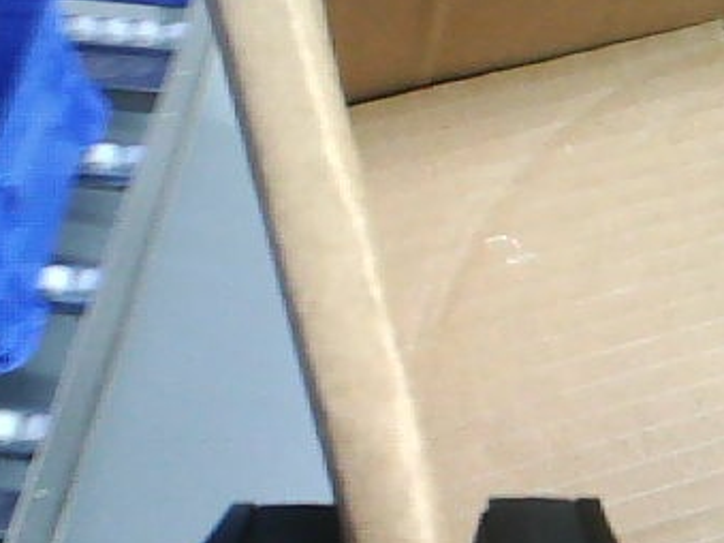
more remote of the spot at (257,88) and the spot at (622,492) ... spot at (622,492)
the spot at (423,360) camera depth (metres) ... 0.291
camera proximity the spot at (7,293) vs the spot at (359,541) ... spot at (359,541)
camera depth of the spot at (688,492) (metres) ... 0.280
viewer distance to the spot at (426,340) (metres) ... 0.294
